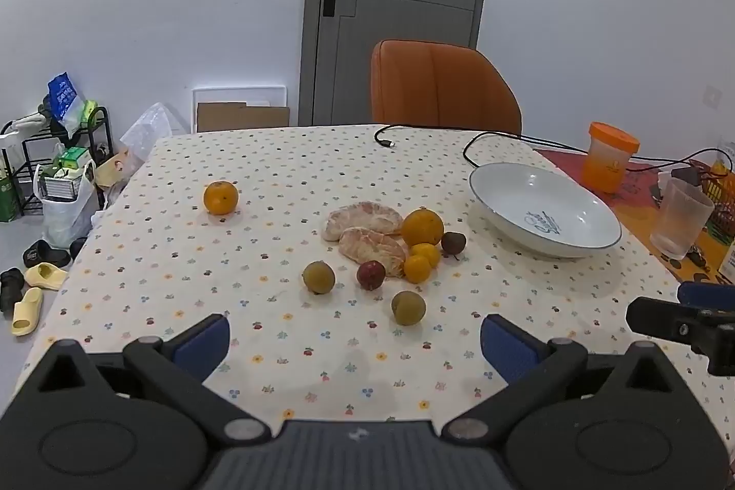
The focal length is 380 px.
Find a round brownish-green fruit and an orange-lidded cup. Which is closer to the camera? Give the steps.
Round brownish-green fruit: at (408, 304), depth ≈ 29.0 cm
Orange-lidded cup: at (613, 147), depth ≈ 53.9 cm
Comparison: 29.0 < 53.9
Answer: round brownish-green fruit
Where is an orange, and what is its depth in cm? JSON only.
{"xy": [220, 195], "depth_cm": 39.2}
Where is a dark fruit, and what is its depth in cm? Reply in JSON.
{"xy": [371, 274], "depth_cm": 32.1}
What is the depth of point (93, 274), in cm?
30.0
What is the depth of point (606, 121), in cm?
104.0
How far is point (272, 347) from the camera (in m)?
0.266
